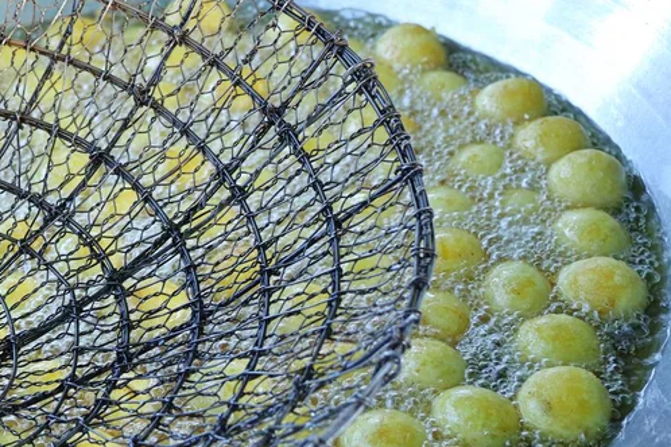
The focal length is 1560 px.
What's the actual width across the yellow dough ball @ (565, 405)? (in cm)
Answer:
3.4
